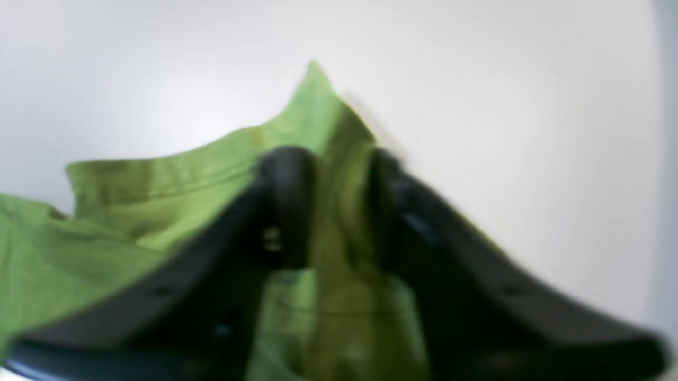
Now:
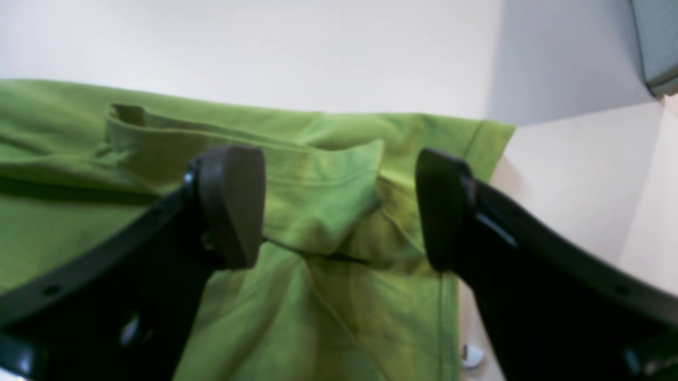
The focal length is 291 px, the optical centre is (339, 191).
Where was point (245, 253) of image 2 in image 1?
on the gripper
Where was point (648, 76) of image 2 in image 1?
out of view
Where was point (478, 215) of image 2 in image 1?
on the gripper
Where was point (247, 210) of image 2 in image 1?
on the gripper
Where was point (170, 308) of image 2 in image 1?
on the gripper
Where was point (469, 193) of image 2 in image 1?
on the gripper
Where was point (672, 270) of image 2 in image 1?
out of view
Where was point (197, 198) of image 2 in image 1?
on the gripper
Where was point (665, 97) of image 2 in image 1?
out of view
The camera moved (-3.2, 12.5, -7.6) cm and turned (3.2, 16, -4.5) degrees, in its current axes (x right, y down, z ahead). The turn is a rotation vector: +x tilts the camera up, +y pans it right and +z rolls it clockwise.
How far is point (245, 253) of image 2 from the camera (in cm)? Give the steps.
Same point in image 1: it moves with the camera, so can't triangulate
Estimated depth ≈ 8.5 cm
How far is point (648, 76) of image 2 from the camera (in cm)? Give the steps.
Same point in image 1: out of view, so can't triangulate
Estimated depth ≈ 21.5 cm
